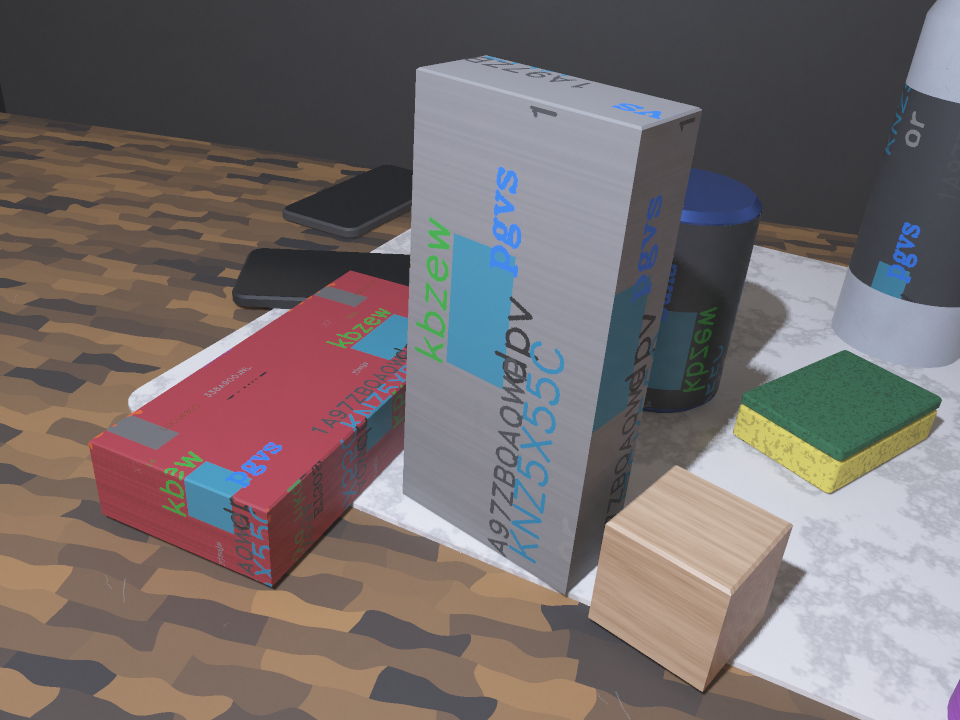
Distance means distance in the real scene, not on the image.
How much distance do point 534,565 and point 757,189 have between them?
693 millimetres

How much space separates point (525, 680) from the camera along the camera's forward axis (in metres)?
0.304

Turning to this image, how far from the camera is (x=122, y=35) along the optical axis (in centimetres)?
99.7

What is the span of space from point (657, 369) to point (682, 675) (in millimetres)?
169

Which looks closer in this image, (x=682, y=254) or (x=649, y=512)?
(x=649, y=512)

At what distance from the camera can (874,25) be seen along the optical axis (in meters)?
0.825

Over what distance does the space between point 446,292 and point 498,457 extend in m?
0.066

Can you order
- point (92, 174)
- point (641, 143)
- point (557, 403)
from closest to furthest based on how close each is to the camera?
point (641, 143) → point (557, 403) → point (92, 174)

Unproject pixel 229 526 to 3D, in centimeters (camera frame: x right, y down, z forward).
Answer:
(-9.3, 6.2, 32.3)

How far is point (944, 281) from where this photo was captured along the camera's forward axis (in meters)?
0.486

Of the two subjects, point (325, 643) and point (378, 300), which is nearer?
point (325, 643)

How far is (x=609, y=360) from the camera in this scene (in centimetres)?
28.6

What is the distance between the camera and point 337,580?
33.8cm

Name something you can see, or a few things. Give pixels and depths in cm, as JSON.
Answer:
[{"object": "box", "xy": [535, 300], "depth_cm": 29.2}]

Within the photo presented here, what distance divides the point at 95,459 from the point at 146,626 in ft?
0.231

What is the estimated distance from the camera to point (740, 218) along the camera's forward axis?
1.316 ft

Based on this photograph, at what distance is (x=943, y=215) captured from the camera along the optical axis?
1.542 ft

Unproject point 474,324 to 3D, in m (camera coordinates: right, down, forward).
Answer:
(-0.002, -0.013, 0.315)
